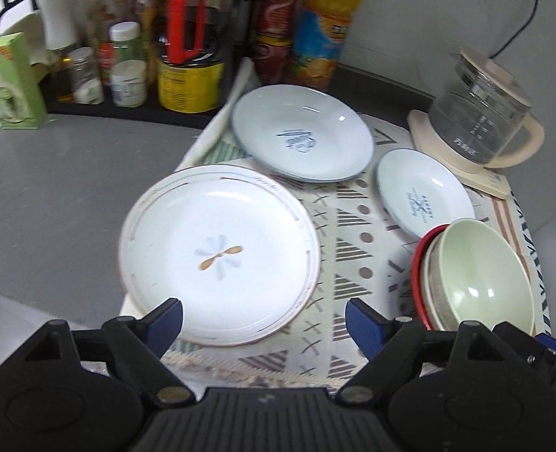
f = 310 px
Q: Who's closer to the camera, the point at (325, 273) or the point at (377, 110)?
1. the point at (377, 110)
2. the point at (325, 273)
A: 2
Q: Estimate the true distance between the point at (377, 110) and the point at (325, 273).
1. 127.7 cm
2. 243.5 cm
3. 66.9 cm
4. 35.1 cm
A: 4
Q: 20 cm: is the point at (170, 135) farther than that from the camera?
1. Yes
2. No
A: 1
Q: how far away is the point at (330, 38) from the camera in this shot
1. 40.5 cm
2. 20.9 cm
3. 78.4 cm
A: 1
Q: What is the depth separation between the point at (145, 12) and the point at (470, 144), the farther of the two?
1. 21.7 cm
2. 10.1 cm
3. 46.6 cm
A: 2
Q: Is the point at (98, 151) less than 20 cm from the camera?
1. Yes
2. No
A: 2
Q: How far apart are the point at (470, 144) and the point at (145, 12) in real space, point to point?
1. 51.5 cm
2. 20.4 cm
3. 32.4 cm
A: 1
